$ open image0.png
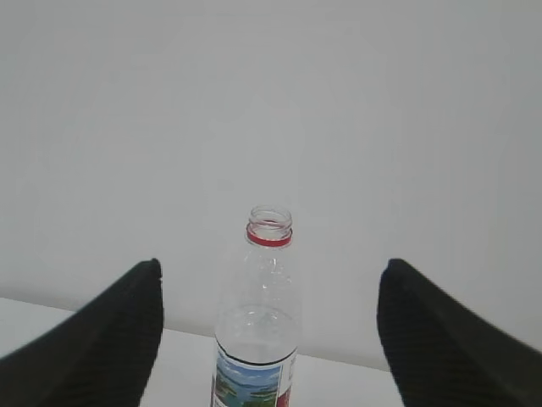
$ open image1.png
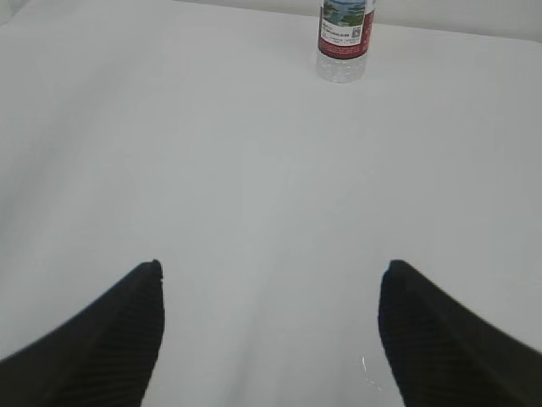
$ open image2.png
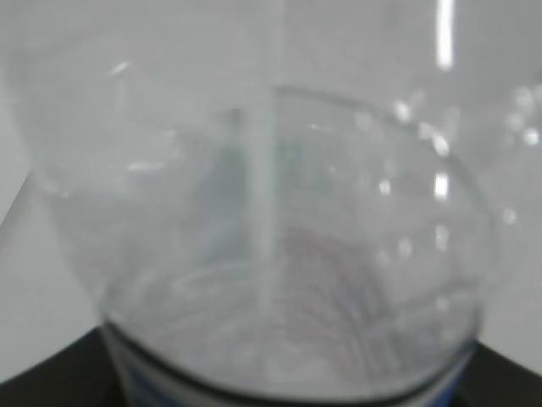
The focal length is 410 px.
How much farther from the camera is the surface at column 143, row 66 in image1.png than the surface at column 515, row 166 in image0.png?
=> 0.186 m
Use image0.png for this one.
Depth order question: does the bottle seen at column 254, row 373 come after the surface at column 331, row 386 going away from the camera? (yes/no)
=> no
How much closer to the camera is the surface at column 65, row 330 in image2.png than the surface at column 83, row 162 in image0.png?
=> 0.064 m
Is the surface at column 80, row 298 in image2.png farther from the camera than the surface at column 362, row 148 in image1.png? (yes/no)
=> no
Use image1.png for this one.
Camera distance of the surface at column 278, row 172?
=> about 0.438 m
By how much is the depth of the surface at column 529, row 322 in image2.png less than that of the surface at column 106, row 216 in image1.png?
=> 0.113 m
